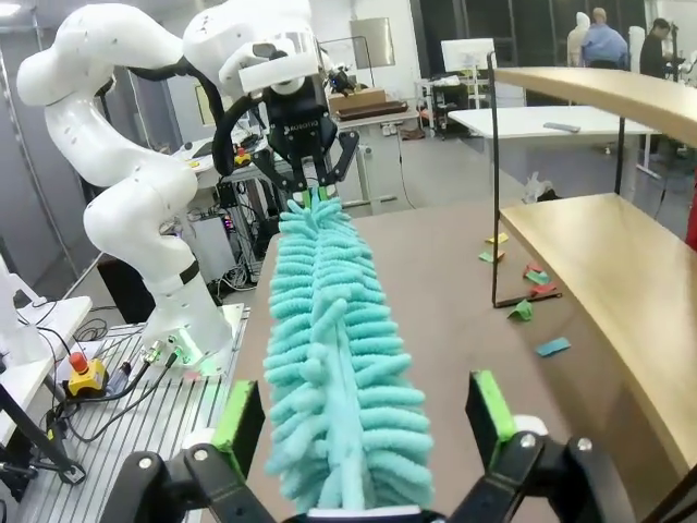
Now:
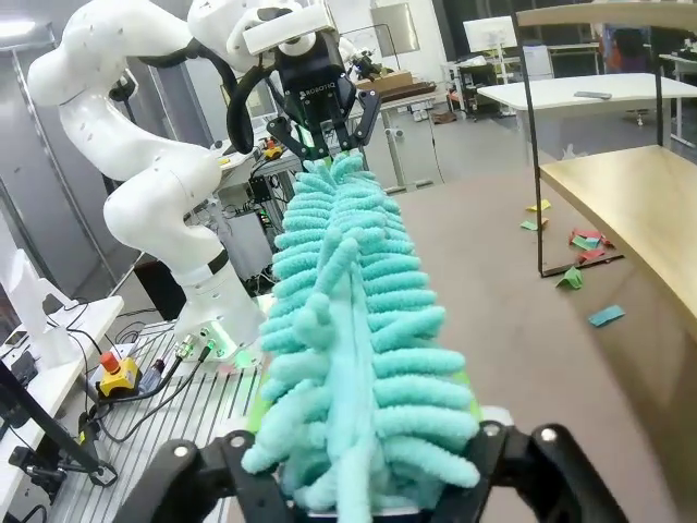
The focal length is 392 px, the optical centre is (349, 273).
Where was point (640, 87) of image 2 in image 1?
[609, 123]
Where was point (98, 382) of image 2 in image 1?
[66, 381]
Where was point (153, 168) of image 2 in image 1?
[133, 178]
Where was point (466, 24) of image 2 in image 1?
[444, 43]
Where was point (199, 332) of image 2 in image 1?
[167, 339]
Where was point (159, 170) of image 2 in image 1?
[139, 181]
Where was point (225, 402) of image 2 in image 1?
[191, 408]
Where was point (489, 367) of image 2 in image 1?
[442, 389]
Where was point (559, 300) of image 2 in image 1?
[509, 330]
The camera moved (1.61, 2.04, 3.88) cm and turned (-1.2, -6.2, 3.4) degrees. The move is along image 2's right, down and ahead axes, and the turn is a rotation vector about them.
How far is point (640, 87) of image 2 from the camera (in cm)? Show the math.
In image 1: (609, 123)
Lens distortion: too large to triangulate
Depth ≈ 129.7 cm
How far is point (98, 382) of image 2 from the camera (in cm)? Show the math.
In image 1: (66, 381)
Lens distortion: too large to triangulate
Depth ≈ 74.9 cm
